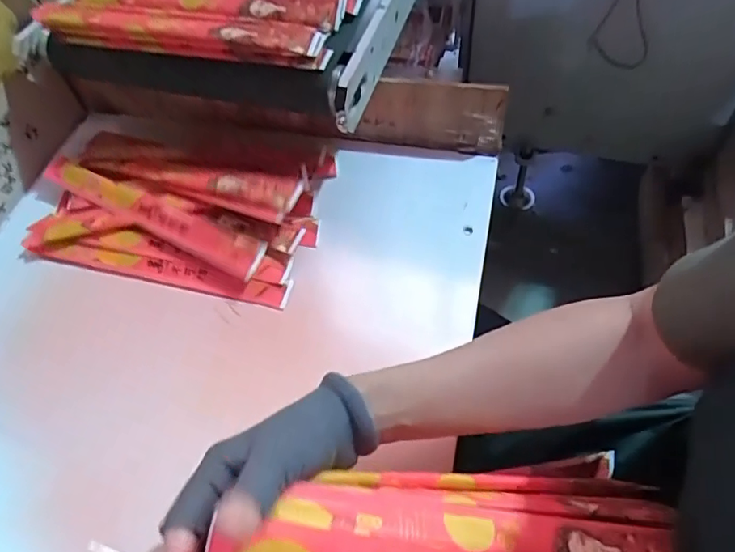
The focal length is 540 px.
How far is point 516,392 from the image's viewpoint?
34.6 cm

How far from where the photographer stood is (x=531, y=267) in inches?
44.45

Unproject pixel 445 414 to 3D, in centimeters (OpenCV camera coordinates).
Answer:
(4.9, 8.7, 34.1)

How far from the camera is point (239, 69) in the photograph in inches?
19.73

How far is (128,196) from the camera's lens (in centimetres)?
53.7

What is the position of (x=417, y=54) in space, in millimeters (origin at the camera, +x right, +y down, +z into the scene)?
(72, -317, 777)

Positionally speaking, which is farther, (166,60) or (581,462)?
(166,60)

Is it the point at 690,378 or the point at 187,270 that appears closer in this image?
the point at 690,378

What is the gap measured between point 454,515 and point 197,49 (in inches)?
17.01

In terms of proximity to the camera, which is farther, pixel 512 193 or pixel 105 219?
pixel 512 193

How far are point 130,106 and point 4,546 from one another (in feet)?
1.54

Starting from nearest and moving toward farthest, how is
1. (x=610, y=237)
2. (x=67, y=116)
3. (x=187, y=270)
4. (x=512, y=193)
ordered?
(x=187, y=270)
(x=67, y=116)
(x=610, y=237)
(x=512, y=193)

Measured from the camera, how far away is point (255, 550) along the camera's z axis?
26.6 cm

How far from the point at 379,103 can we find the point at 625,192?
3.378ft

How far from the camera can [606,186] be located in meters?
1.34

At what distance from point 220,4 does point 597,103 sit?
2.693 ft

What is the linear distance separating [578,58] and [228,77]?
0.66 metres

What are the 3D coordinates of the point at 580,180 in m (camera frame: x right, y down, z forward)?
(0.512, -0.229, 1.305)

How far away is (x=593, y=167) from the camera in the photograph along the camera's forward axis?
49.52 inches

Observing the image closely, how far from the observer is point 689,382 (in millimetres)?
330

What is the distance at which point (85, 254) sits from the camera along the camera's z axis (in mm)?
530

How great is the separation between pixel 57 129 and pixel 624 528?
2.232 feet

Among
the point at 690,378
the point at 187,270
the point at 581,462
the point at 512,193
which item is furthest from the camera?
the point at 512,193
